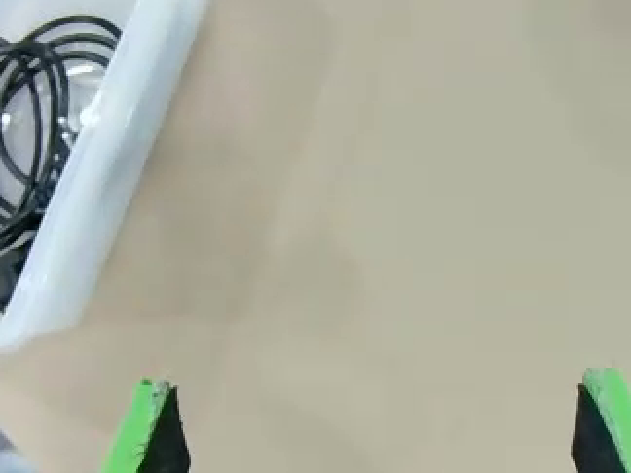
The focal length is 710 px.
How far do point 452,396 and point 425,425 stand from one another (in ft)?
0.08

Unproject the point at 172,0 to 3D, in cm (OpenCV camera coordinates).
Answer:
(-9.1, -14.6, 41.9)

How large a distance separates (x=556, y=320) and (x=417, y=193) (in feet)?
0.41

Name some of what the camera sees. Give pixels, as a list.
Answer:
- stored cord (8, 139)

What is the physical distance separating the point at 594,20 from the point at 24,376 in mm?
491

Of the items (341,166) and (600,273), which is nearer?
(600,273)

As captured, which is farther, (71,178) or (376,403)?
(376,403)

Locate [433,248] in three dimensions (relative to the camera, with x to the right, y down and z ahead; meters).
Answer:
(0.077, 0.008, 0.457)

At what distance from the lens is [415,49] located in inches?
18.97

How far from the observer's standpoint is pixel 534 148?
1.500 feet

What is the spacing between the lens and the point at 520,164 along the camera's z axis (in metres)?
0.46

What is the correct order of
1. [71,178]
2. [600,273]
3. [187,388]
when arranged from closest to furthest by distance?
[71,178] < [600,273] < [187,388]

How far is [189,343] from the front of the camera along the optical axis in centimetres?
47.1

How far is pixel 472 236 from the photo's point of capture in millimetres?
454

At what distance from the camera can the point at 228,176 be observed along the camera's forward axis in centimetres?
48.8

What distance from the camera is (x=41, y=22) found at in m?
0.53

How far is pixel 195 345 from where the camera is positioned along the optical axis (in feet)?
1.54

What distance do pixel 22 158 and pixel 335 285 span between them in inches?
10.12
